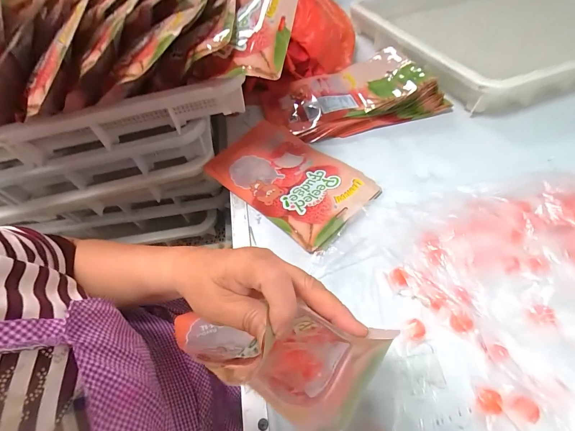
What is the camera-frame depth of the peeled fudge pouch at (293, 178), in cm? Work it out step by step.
Opposite edges: (239, 138), (346, 222)
Real size parallel to the image plane ~ 21.2 cm
Size in pixels = sqrt((346 - 239)**2 + (222 - 138)**2) = 136 px
Focal length ~ 290 px
Distance from the camera = focal length * real size / size in pixels = 290 * 21.2 / 136 = 45.2 cm
